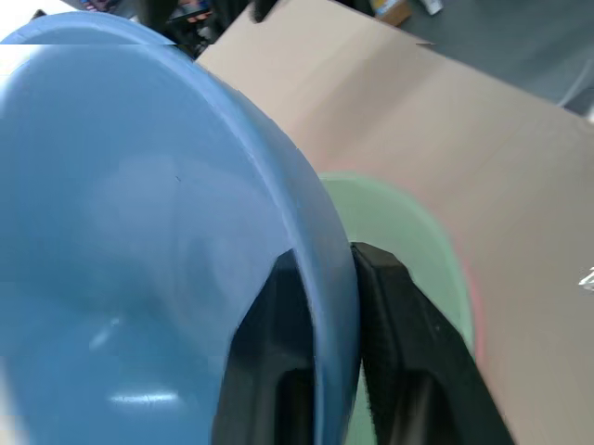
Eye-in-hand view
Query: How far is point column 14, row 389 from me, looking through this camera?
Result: 13.7cm
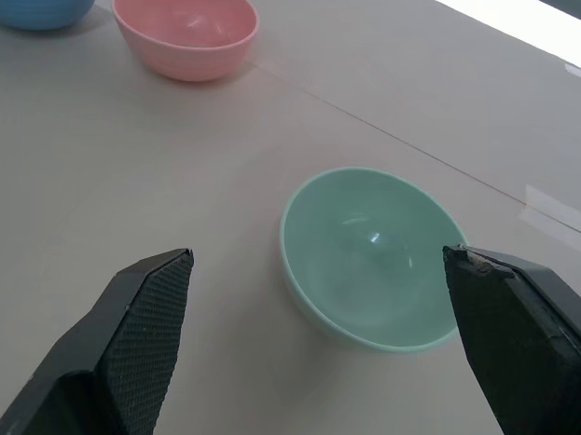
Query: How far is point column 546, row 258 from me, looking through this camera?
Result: 34.8cm
